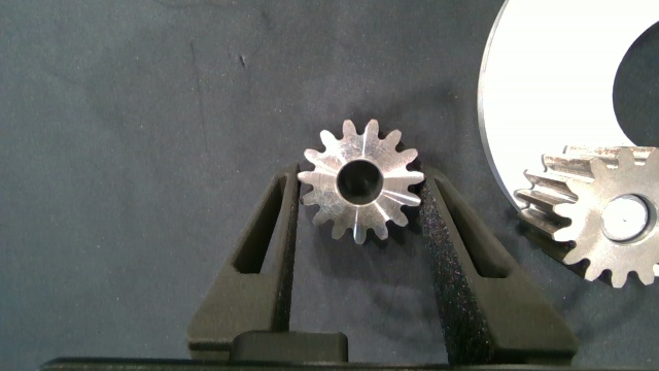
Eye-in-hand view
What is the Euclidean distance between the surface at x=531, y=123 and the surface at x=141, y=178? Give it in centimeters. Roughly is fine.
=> approx. 16 centimeters
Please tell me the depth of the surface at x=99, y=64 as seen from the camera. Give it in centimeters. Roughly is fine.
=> approx. 14 centimeters
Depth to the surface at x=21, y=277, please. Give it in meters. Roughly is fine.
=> approx. 0.15 meters
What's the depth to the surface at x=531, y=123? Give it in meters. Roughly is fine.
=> approx. 0.12 meters
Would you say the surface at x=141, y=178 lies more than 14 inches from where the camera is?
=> no
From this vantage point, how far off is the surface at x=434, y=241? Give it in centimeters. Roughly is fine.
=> approx. 10 centimeters
